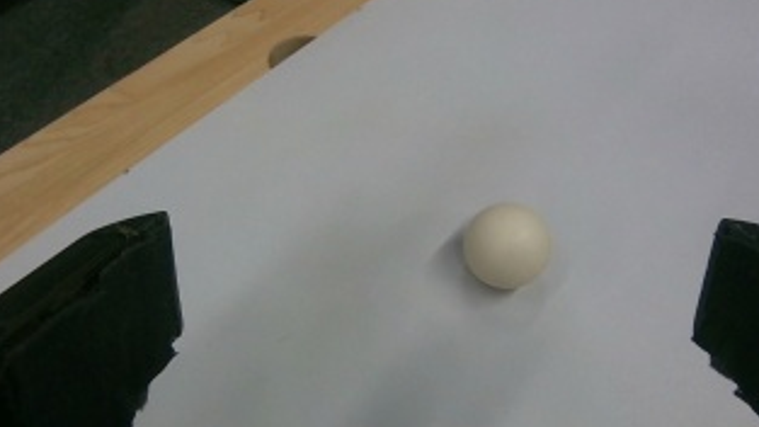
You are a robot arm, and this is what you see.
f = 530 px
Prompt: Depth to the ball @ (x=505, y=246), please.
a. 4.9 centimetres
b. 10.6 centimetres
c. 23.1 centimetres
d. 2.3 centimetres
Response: c. 23.1 centimetres

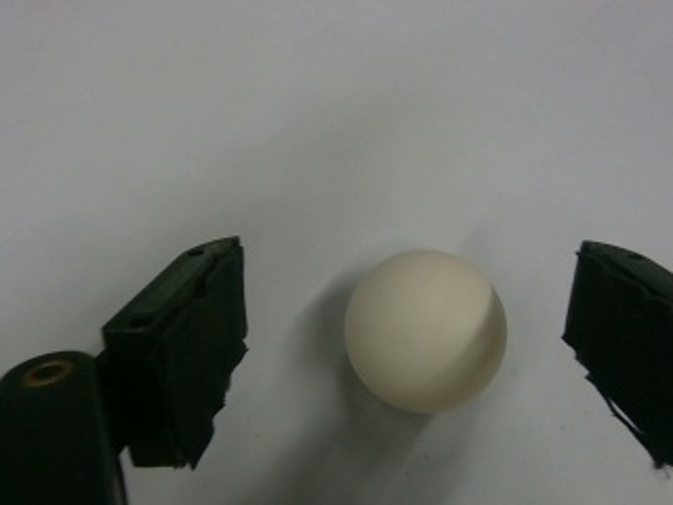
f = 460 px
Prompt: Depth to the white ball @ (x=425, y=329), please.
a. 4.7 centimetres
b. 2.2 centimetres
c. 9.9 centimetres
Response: c. 9.9 centimetres

